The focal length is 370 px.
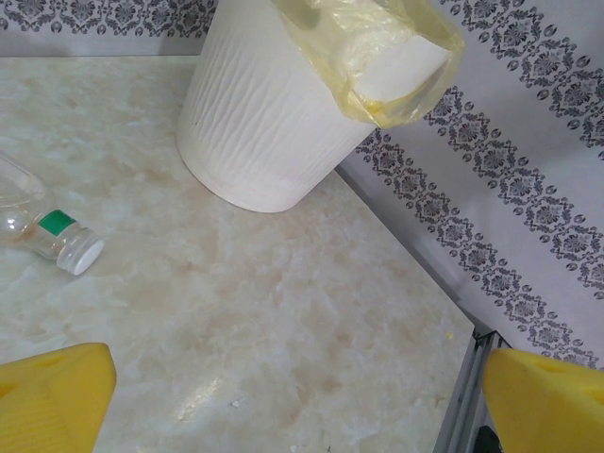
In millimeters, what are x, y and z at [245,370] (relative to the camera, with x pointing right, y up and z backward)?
(-52, -146, -384)

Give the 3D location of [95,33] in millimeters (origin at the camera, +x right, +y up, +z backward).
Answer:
(-275, 270, -505)

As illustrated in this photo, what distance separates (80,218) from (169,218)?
0.094 metres

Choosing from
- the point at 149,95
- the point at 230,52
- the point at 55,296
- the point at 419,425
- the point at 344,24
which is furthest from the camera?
the point at 149,95

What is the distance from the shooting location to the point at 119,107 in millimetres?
499

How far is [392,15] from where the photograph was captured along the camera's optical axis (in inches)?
11.68

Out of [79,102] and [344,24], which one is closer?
[344,24]

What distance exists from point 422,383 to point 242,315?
0.910ft

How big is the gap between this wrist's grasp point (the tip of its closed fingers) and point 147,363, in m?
0.292

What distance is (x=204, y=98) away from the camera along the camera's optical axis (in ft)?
1.438

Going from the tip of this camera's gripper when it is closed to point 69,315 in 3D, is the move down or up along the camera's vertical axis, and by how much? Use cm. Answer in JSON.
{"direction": "down", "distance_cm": 4.2}

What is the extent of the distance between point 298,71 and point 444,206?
0.420m

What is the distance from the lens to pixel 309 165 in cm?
45.9

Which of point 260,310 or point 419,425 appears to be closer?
point 260,310

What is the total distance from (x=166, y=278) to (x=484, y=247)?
21.01 inches

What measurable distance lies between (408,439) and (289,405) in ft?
0.549

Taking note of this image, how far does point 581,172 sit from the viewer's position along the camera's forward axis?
1.744 feet

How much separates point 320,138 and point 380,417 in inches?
13.21

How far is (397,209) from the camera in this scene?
0.714 metres

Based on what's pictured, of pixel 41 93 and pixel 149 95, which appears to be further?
pixel 149 95

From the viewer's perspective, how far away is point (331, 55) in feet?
1.037

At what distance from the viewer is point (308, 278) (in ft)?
1.663

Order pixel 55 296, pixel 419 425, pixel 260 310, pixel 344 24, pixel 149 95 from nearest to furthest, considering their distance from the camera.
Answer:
1. pixel 344 24
2. pixel 55 296
3. pixel 260 310
4. pixel 419 425
5. pixel 149 95

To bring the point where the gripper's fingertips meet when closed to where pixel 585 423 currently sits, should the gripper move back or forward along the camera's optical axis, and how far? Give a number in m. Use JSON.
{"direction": "back", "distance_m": 0.030}

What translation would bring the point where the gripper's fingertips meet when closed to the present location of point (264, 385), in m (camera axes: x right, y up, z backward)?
(-0.033, -0.128, -0.292)

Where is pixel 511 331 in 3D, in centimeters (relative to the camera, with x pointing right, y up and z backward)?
(39.4, -18.7, -67.3)

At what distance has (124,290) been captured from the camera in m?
0.363
